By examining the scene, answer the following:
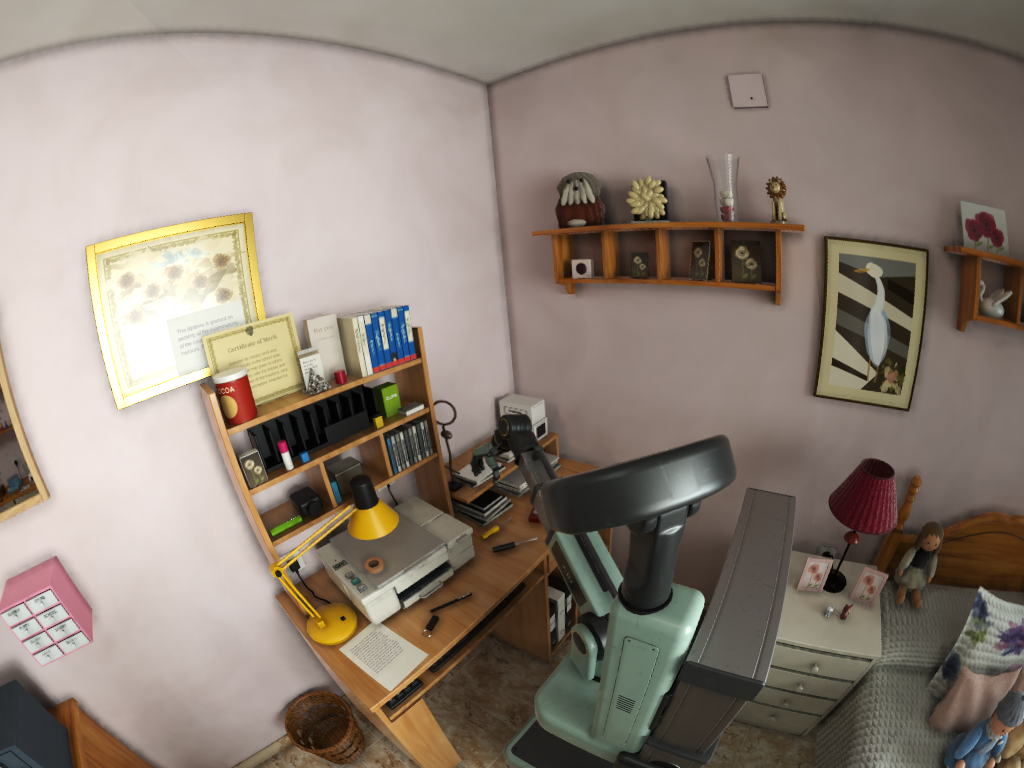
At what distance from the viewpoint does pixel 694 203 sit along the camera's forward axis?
1.147 meters

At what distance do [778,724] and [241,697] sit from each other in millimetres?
2010

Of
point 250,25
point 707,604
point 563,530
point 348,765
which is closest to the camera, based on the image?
point 563,530

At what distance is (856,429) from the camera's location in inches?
39.09

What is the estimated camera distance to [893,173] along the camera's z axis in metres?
0.678

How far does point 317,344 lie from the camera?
1.008 m

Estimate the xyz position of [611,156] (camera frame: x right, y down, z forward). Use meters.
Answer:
(0.366, -0.837, 1.261)

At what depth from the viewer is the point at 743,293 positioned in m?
1.144

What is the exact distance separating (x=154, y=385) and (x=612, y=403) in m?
1.584

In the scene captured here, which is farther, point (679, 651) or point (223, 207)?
point (223, 207)

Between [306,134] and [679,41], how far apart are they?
1285 mm

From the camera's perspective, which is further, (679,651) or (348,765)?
(348,765)

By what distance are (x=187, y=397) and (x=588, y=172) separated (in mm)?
1514

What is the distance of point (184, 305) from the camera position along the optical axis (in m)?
0.742

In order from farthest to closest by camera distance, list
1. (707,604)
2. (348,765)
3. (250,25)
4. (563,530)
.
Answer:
(707,604) > (348,765) > (250,25) > (563,530)

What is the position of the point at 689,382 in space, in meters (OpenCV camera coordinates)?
(0.656, -0.006, 1.364)

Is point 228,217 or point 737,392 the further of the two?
point 737,392

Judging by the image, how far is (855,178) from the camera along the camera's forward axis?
77.3 centimetres

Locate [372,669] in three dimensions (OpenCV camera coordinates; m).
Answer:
(-0.356, 0.728, 0.784)

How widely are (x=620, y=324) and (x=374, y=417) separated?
3.125 ft

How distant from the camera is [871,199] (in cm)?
76.1

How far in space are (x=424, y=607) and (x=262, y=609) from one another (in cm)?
57.7

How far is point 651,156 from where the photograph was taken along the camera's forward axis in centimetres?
117.4
